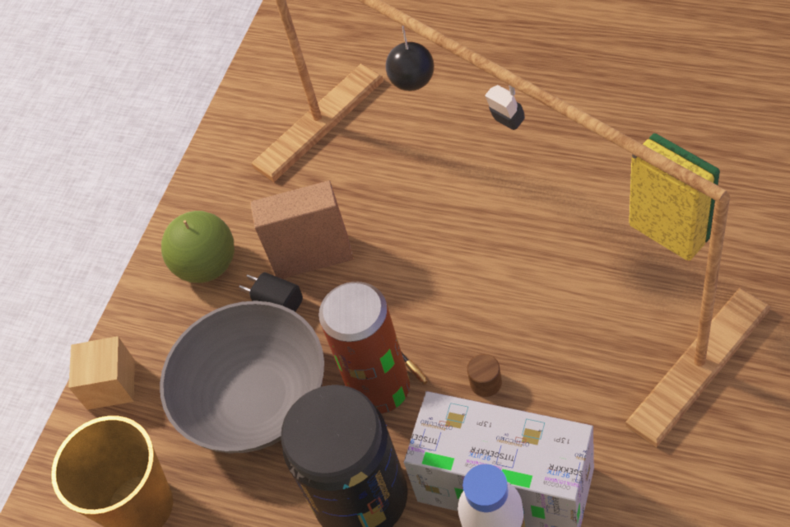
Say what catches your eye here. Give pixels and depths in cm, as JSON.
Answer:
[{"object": "box", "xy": [507, 443], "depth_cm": 86.3}, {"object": "cylinder", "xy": [484, 375], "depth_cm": 95.7}]

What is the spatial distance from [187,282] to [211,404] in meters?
0.138

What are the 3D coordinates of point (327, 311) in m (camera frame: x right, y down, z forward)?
(-0.051, 0.037, 0.886)

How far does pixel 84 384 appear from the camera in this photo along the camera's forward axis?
0.992m

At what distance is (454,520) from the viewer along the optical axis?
920 mm

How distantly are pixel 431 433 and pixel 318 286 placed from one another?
0.236 metres

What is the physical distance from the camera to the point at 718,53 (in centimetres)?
114.3

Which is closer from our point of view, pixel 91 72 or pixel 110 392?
pixel 110 392

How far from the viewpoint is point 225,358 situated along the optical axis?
3.359 feet

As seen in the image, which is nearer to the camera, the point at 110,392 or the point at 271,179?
the point at 110,392

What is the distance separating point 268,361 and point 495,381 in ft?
0.671

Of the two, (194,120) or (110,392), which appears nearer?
(110,392)

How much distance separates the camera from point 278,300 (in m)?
1.028

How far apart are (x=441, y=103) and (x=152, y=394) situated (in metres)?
0.403

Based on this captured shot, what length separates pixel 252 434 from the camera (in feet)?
3.228

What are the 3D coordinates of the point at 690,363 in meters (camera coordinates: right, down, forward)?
(0.242, 0.082, 0.951)

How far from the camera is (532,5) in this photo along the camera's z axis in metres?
1.217

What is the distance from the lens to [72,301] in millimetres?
1986
